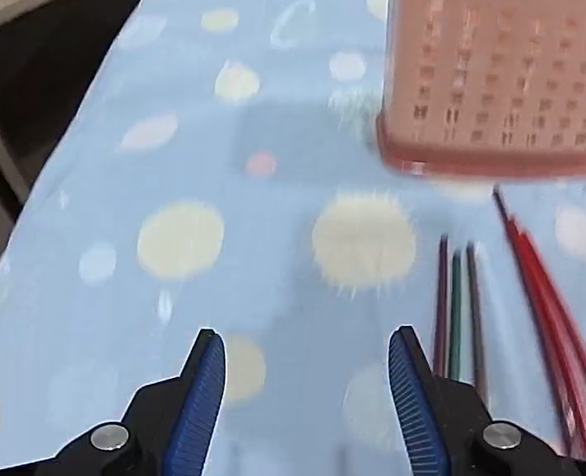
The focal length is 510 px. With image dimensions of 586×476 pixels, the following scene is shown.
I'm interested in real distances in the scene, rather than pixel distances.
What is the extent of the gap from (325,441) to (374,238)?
12.1 cm

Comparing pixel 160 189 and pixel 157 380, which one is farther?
pixel 160 189

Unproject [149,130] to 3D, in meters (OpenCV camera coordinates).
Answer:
(-0.103, -0.076, 0.347)

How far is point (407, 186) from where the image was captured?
1.030 feet

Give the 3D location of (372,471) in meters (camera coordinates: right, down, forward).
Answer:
(0.036, 0.109, 0.216)

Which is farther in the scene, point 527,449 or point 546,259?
point 546,259

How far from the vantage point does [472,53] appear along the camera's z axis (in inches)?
9.82

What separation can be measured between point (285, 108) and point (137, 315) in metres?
0.183

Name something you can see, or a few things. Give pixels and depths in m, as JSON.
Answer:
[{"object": "dotted tabletop", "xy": [173, 135], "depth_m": 0.343}]

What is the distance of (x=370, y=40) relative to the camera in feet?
1.322

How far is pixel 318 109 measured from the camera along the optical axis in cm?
35.9

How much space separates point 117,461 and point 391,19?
0.259 metres

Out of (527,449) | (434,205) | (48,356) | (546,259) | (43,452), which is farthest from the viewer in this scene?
(434,205)

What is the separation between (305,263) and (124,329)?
0.350 ft

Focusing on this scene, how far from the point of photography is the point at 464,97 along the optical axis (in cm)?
27.5

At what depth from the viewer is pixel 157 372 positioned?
0.805 ft

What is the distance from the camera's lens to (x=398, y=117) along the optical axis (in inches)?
11.76

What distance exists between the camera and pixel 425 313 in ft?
0.865
